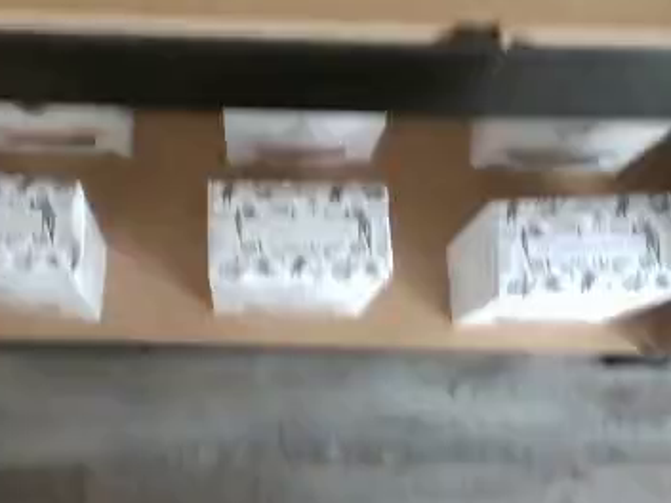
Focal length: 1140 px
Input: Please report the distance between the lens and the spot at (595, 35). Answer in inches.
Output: Roughly 11.9 in.
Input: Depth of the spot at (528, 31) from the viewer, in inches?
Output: Roughly 11.8 in.
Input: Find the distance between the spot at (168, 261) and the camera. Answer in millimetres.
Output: Roughly 934 mm.
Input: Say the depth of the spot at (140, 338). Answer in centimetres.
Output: Roughly 92.2 cm.
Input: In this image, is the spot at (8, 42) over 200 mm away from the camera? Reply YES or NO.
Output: YES.
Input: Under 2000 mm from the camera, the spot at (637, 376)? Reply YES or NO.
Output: YES.
